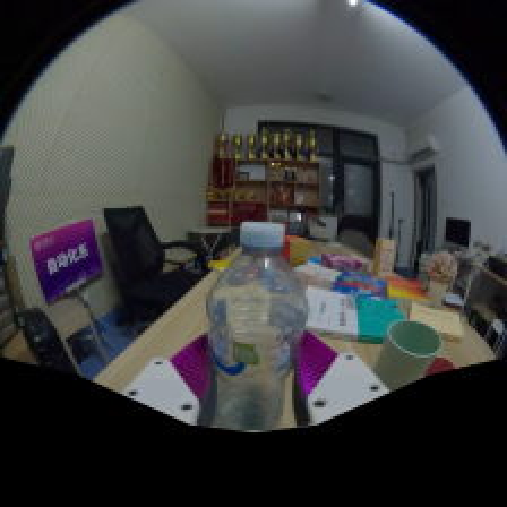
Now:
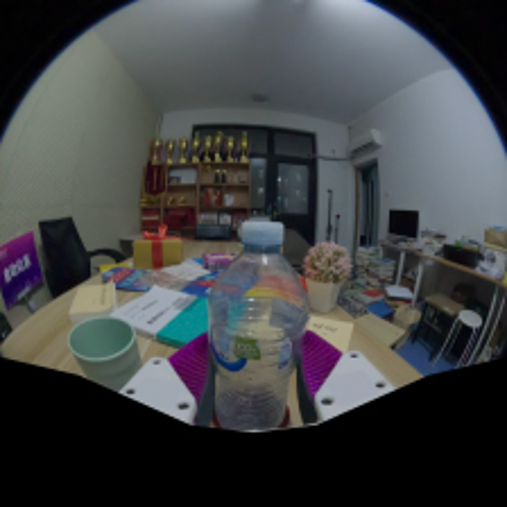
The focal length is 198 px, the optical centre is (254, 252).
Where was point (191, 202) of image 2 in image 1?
[260, 198]
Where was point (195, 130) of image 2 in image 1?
[261, 126]
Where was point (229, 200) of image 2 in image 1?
[299, 198]
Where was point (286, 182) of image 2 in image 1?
[351, 183]
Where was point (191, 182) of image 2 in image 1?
[260, 178]
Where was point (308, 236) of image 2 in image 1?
[373, 238]
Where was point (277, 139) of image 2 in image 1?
[342, 139]
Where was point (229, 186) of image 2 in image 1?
[299, 184]
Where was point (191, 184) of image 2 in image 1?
[260, 180]
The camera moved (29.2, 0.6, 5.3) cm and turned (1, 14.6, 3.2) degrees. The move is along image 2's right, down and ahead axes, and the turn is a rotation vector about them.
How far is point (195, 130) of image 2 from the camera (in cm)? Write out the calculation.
In image 1: (261, 126)
Lens distortion: too large to triangulate
Depth ≈ 307.3 cm
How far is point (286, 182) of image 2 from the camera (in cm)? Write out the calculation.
In image 1: (351, 183)
Lens distortion: too large to triangulate
Depth ≈ 354.5 cm
